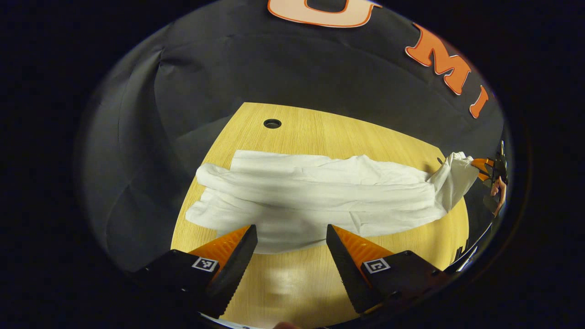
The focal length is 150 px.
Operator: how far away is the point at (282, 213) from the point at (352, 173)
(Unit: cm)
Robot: 19.6 cm
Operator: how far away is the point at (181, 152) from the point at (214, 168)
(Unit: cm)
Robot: 24.5 cm
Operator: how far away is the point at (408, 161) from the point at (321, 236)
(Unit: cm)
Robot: 46.3 cm
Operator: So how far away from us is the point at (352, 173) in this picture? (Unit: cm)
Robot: 32.5 cm
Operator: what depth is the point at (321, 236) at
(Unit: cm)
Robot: 21.7 cm
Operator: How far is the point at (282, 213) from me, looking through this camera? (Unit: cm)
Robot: 23.8 cm
